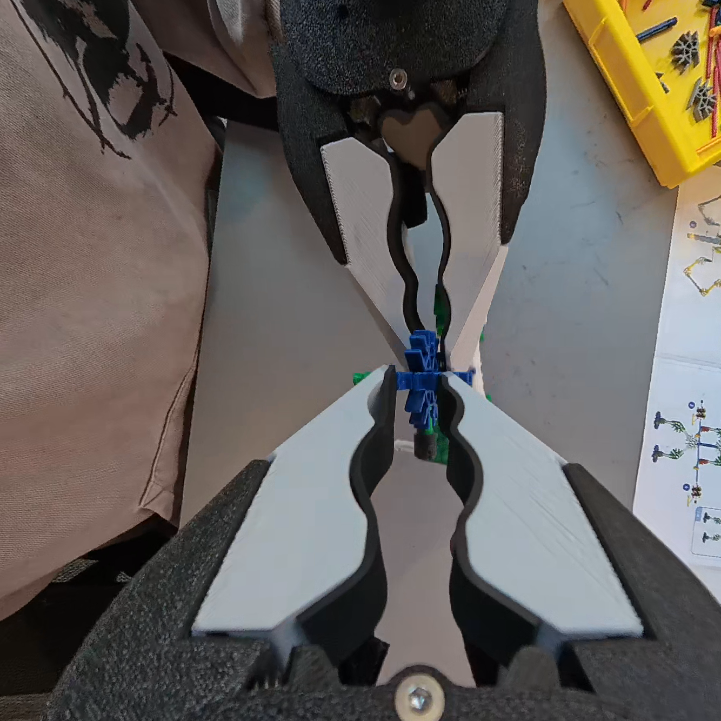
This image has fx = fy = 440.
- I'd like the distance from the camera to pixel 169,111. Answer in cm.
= 34.4
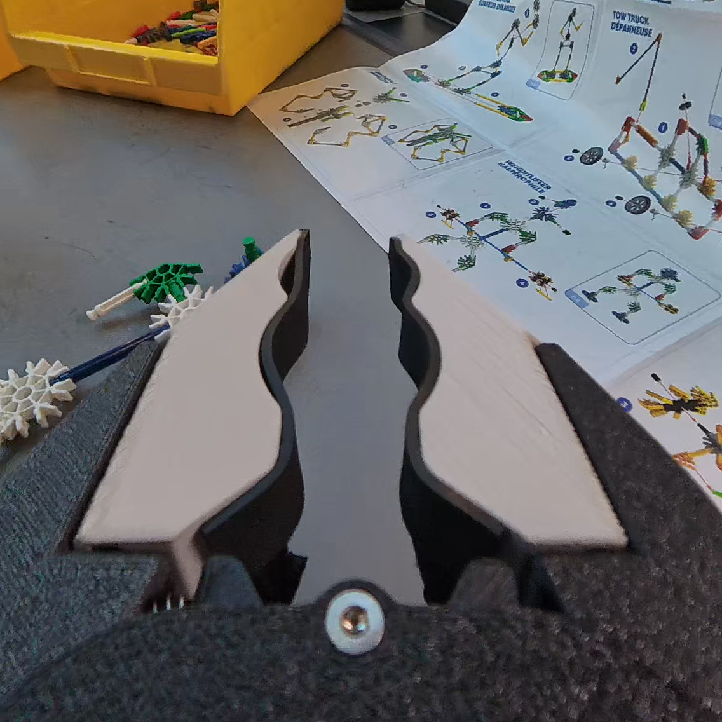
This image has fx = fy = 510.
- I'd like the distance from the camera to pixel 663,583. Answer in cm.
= 6.4
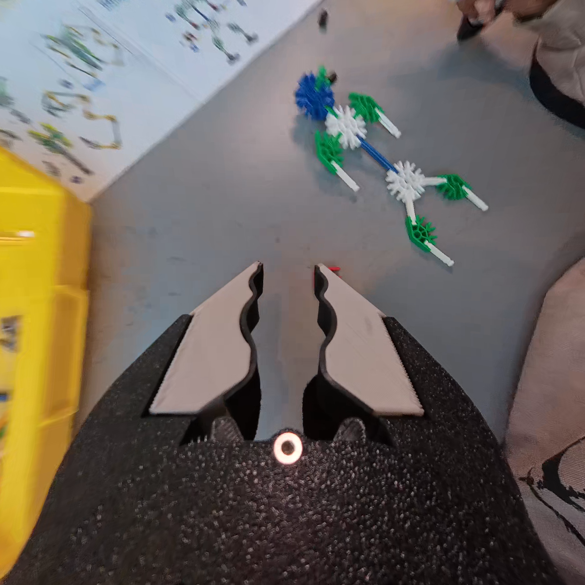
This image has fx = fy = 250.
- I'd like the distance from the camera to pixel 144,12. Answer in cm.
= 23.5
